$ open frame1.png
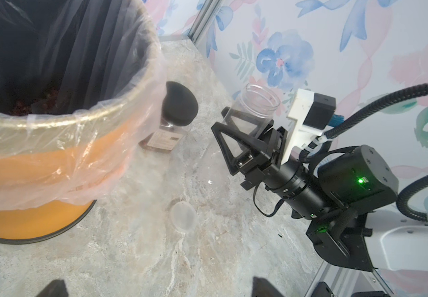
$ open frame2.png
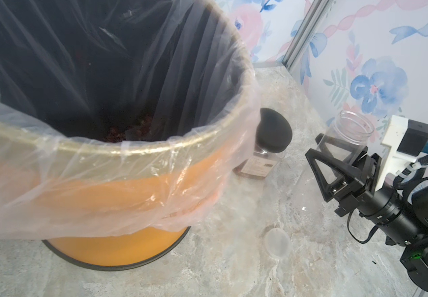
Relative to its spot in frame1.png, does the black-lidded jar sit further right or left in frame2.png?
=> right
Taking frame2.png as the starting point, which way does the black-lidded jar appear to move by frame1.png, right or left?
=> left
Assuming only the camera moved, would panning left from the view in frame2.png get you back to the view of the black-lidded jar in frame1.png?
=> no
